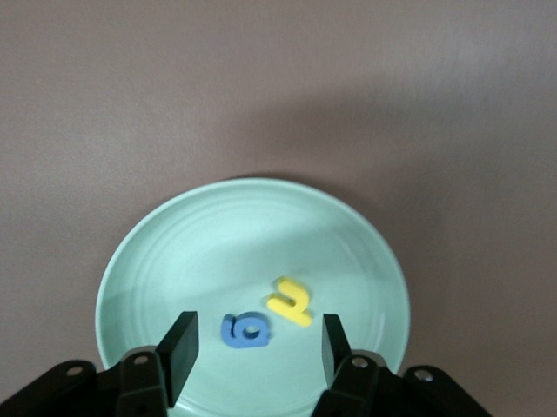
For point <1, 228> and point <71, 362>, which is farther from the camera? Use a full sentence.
Comparing point <71, 362> and point <1, 228>, the more distant object is point <1, 228>.

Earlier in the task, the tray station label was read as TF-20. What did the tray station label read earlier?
The tray station label read TF-20.

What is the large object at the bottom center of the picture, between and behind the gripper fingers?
It is a round, pale green plate.

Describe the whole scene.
A round, pale green plate sits on a plain brownish-grey surface, with a small blue piece and a small yellow piece on it, both shaped like letters or numbers. Two black gripper fingers reach in from the bottom of the picture, and a soft shadow falls on the surface beyond the plate.

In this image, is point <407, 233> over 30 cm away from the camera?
no

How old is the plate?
The photo doesn't show how old the plate is, so I can't tell.

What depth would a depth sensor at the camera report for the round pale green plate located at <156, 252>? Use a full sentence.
The round pale green plate located at <156, 252> sits 22.0 cm from the camera.

